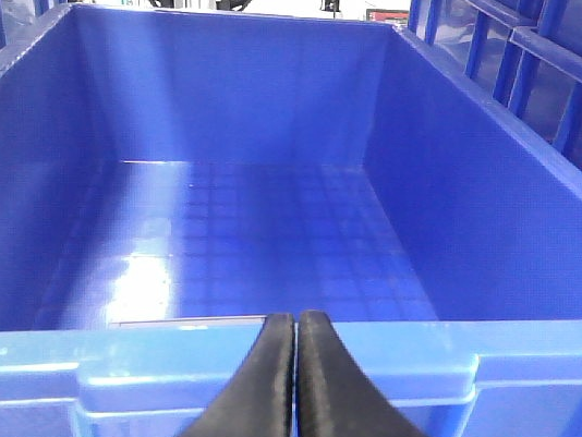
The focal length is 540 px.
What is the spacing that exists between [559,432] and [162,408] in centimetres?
15.8

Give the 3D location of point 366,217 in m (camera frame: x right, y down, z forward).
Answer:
(0.078, -0.001, 0.554)

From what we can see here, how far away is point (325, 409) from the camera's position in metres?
0.079

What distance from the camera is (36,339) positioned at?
16.8 centimetres

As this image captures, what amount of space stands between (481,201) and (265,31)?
303mm

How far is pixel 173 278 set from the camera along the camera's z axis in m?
0.451

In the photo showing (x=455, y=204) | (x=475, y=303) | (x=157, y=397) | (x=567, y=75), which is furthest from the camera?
(x=567, y=75)

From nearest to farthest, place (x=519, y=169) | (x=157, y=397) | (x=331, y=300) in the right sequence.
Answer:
1. (x=157, y=397)
2. (x=519, y=169)
3. (x=331, y=300)

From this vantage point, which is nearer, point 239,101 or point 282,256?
point 282,256

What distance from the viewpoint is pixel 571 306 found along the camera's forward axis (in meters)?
0.272

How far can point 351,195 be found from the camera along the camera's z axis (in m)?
0.590

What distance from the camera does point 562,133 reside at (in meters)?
0.538

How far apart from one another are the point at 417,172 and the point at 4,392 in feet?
1.254

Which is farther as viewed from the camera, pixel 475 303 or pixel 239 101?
pixel 239 101

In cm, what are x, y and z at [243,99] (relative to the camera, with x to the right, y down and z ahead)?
(-5.2, -13.0, 59.0)

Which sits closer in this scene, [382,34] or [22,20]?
[382,34]

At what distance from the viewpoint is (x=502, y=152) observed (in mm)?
337

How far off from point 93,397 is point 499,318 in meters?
0.259

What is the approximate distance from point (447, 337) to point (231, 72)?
1.474ft

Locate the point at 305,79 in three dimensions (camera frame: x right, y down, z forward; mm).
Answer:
(16, -151, 585)

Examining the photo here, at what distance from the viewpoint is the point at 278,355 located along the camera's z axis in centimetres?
9.5

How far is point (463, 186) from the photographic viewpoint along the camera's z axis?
38.7 cm

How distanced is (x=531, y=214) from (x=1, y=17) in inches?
23.68
